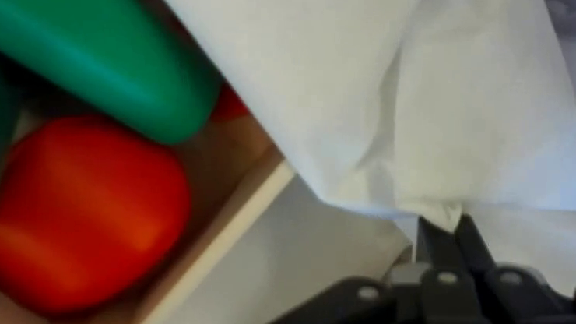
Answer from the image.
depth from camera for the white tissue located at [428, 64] ~150 millimetres
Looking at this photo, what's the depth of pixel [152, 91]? ~139 millimetres
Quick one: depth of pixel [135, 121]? ~145 millimetres
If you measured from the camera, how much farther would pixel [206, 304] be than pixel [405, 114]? ~45 millimetres
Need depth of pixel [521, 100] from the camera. ~150 millimetres
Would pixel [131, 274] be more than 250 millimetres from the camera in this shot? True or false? false
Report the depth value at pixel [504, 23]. ~147 millimetres
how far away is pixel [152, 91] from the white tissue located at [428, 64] ~70 millimetres
